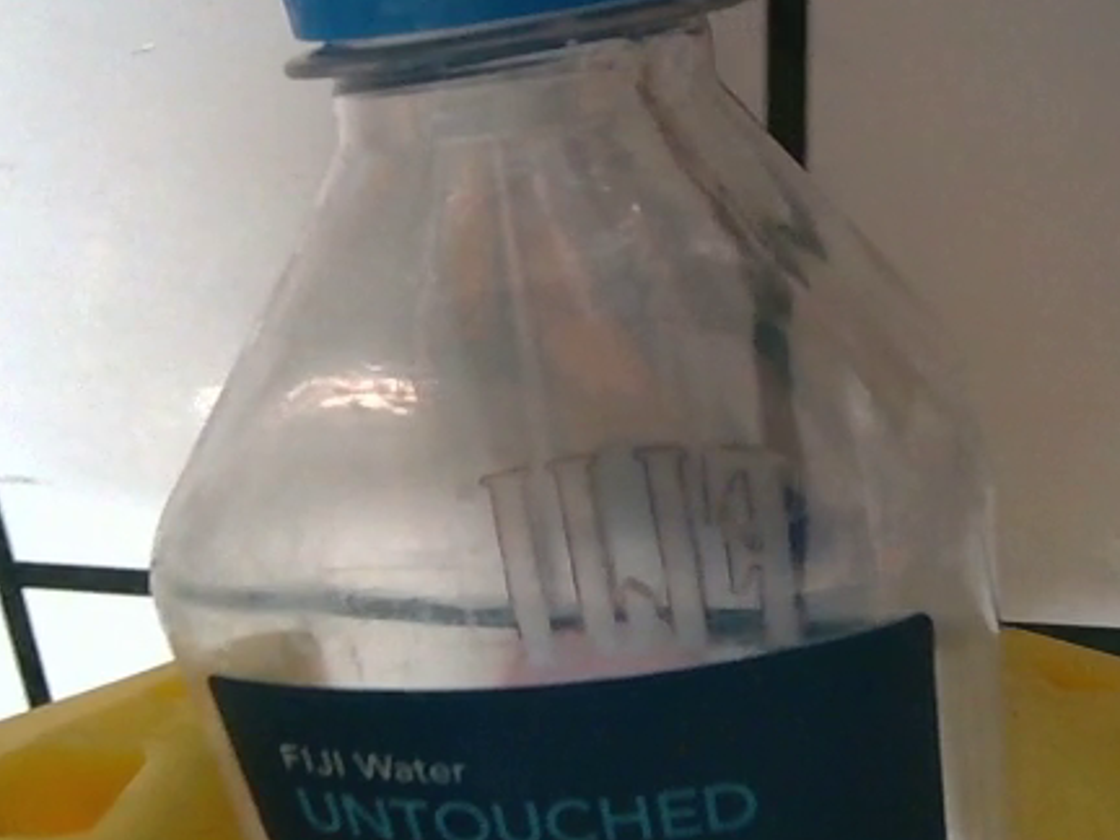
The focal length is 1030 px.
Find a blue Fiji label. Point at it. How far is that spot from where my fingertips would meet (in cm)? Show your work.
Where the fingertips would meet: at (633, 686), depth ~ 9.3 cm
Blue Fiji label: at (763, 789), depth ~ 5.9 cm
Ahead = object depth - fingertip depth = 5.9 - 9.3 = -3.4 cm
Right of the fingertips ~ 0.7 cm
Down from the fingertips ~ -0.6 cm
Total distance = sqrt(ahead**2 + right**2 + down**2) = sqrt((-3.4)**2 + 0.7**2 + (-0.6)**2) = 3.5 cm
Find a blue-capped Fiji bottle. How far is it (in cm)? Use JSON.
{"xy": [574, 571], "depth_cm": 6.1}
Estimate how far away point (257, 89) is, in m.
0.10
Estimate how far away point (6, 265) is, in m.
0.12
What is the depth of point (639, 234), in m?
0.07
